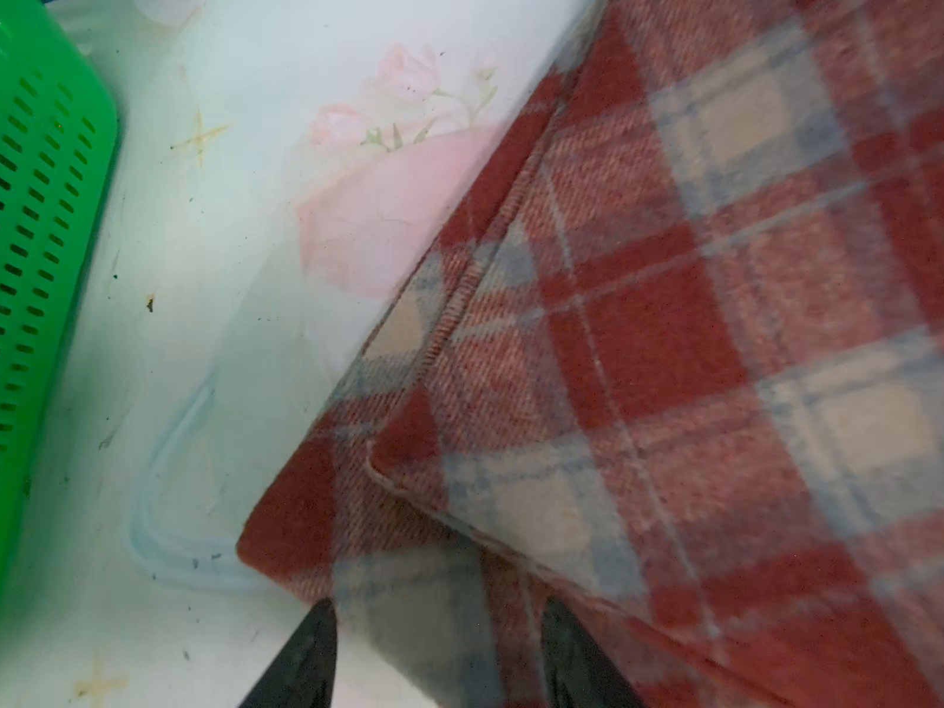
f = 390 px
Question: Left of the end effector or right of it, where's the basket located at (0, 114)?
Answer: left

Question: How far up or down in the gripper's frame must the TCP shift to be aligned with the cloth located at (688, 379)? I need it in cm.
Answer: You'd move 3.9 centimetres up.

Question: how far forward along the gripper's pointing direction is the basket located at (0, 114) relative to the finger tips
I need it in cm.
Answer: 11.4 centimetres in the pointing direction.

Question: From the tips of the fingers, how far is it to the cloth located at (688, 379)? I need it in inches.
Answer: 3.6 inches, roughly.

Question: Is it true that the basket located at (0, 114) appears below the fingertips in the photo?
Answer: No.

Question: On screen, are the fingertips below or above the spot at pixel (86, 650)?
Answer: In the shot, the fingertips are above the spot at pixel (86, 650).

